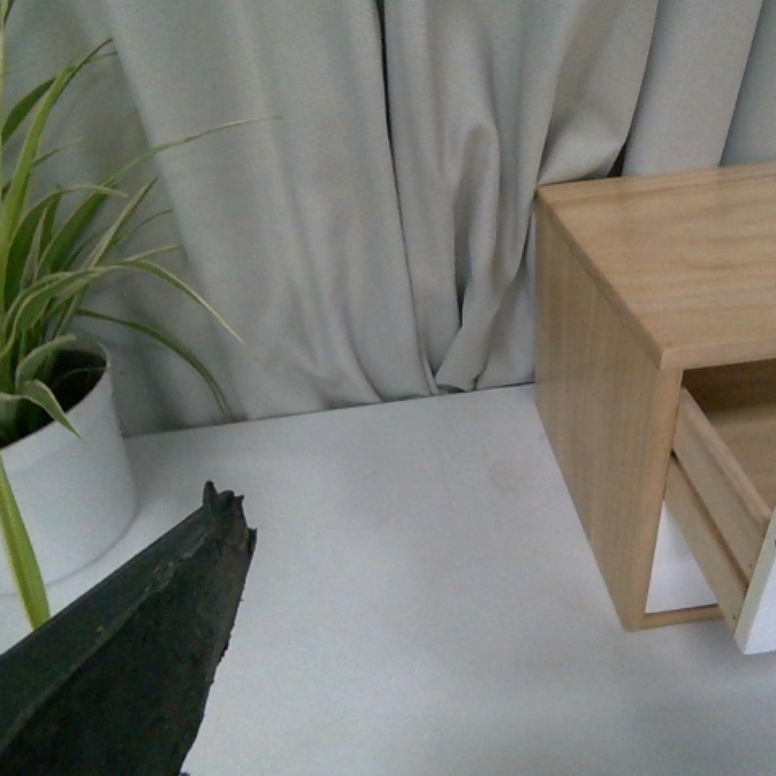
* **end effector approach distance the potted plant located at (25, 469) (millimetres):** 250
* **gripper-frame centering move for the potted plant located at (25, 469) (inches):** left by 10.9, down by 6.9
